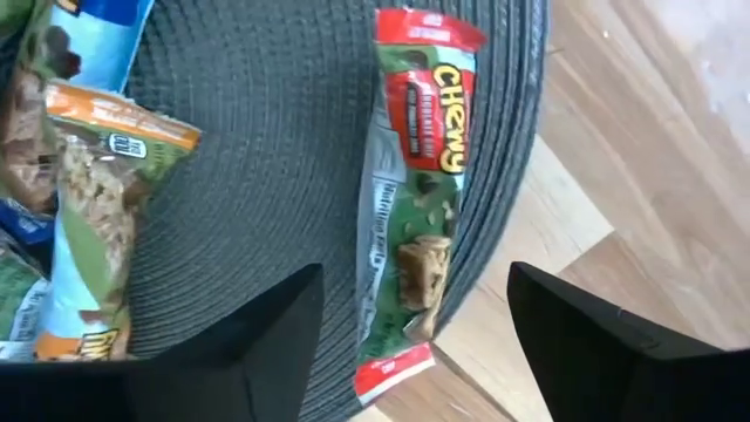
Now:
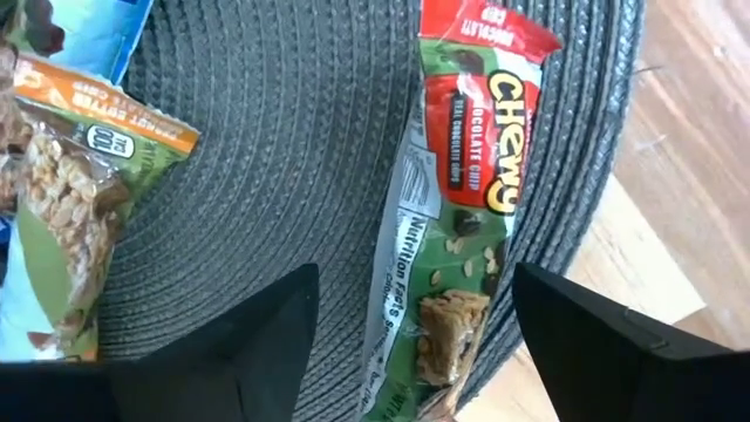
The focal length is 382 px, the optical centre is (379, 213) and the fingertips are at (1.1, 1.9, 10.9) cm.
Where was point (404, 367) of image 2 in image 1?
[390, 301]
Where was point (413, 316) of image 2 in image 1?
[393, 260]
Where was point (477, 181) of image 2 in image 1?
[431, 150]
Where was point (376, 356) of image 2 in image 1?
[367, 297]
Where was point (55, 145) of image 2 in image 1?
[86, 154]
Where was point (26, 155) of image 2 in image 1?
[61, 164]
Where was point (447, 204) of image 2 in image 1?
[410, 170]
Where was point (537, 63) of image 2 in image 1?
[471, 53]
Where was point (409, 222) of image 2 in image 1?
[383, 187]
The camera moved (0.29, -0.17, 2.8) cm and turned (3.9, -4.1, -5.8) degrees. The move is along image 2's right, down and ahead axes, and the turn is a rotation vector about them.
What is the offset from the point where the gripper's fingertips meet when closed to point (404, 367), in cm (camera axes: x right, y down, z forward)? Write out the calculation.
Same point in image 1: (390, 301)
Lens distortion: small
Corrected for the turn = (390, 301) rotated by (-3.9, 4.1, 5.8) degrees = (407, 331)
Shift in y = 331 - 367 = -36 px
Pixels from centre = 331 - 213 = 118 px
Depth = (focal length · move down - pixels from centre · move ahead) / shift = (382 · (-0.17) - 118 · 2.8) / (-36) = (-64.94 - 330.4) / (-36) = -395.34 / (-36) = 11.0 cm
Right of the camera = (x - centre x) · depth / focal length = (404 - 379) · 11.0 / 382 = 0.7 cm
Down from the camera = (y - centre y) · depth / focal length = (367 - 213) · 11.0 / 382 = 4.4 cm
Offset = (right, down, depth) - fingertips = (0.7, 4.4, 11.0) - (1.1, 1.9, 10.9) = (-0.4, 2.5, 0.1) cm
Between the fingers? no
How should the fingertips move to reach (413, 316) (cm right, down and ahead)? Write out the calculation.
Same point in image 1: (393, 260)
Lens distortion: small
Corrected for the turn = (393, 260) rotated by (-3.9, 4.1, 5.8) degrees = (415, 290)
Shift in y = 290 - 316 = -26 px
Pixels from centre = 290 - 213 = 77 px
Depth = (focal length · move down - pixels from centre · move ahead) / shift = (382 · (-0.17) - 77 · 2.8) / (-26) = (-64.94 - 215.6) / (-26) = -280.54 / (-26) = 10.8 cm
Right of the camera = (x - centre x) · depth / focal length = (413 - 379) · 10.8 / 382 = 1.0 cm
Down from the camera = (y - centre y) · depth / focal length = (316 - 213) · 10.8 / 382 = 2.9 cm
Offset = (right, down, depth) - fingertips = (1.0, 2.9, 10.8) - (1.1, 1.9, 10.9) = (-0.1, 1.0, -0.1) cm
Between the fingers? yes
